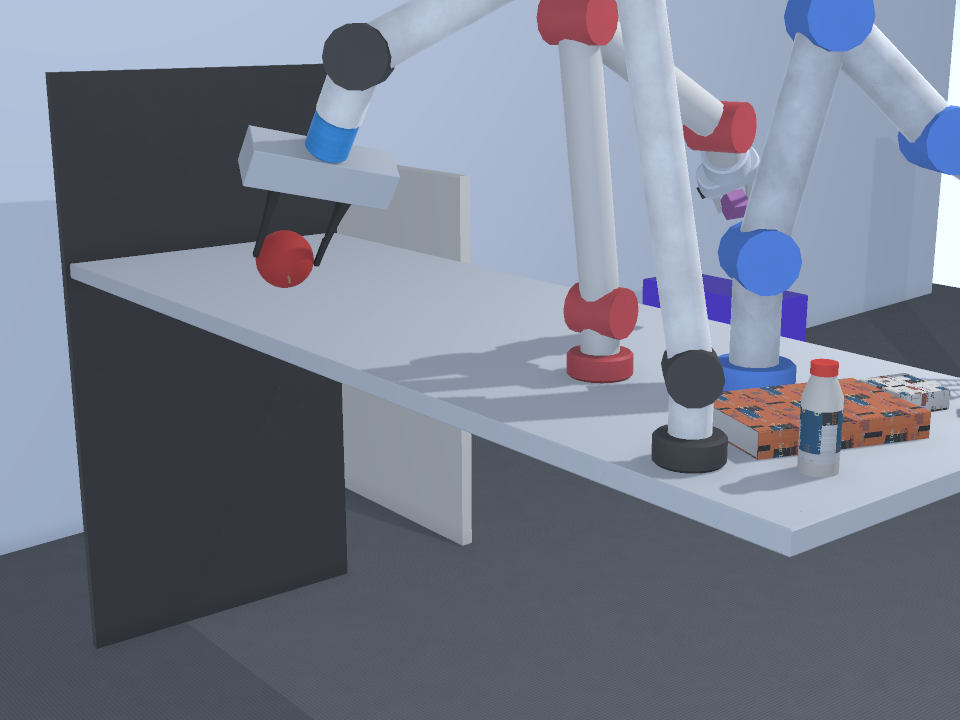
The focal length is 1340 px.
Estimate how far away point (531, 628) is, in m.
3.016
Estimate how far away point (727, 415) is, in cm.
157.9
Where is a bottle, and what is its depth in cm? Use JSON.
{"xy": [821, 421], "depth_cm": 144.6}
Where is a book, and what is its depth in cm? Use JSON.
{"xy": [778, 424], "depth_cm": 153.7}
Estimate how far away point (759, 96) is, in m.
5.303
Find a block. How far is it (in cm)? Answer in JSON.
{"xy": [734, 204], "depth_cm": 206.7}
